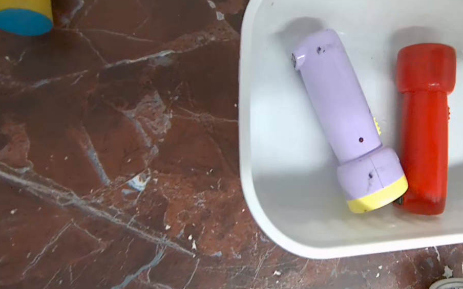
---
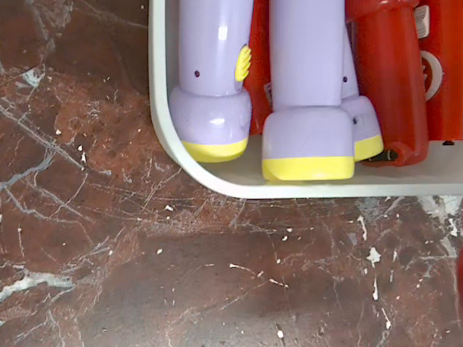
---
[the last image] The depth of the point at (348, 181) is 255 mm.
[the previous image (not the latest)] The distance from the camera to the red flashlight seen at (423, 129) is 231 mm.
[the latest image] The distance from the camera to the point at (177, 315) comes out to 280 mm.
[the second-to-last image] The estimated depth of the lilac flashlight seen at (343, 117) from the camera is 223 mm.
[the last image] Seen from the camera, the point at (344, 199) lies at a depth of 327 mm.
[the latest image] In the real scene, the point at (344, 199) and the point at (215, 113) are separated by 131 mm, point to point.
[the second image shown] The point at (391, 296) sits 341 mm from the camera.
